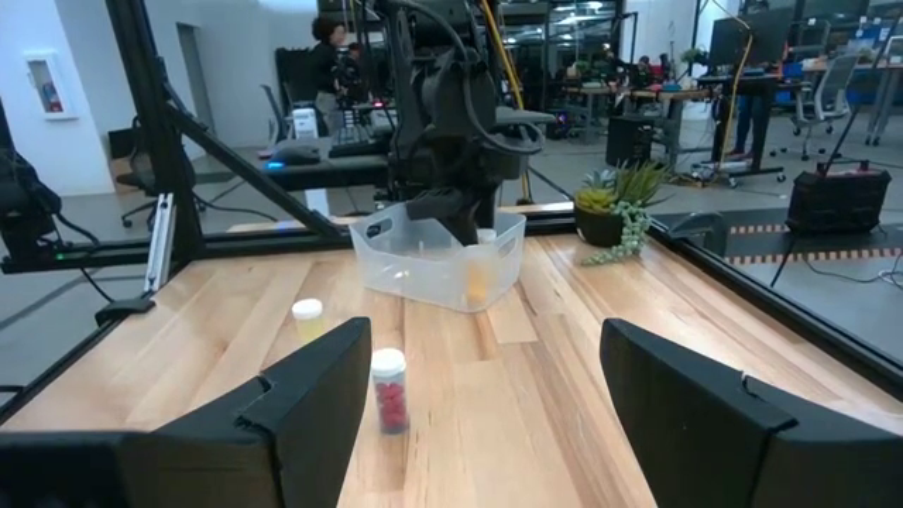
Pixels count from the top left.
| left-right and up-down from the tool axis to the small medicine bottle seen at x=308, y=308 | 14.0 cm left; 13.6 cm down |
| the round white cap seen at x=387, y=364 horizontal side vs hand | Left |
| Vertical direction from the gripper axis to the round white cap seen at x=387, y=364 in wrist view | Down |
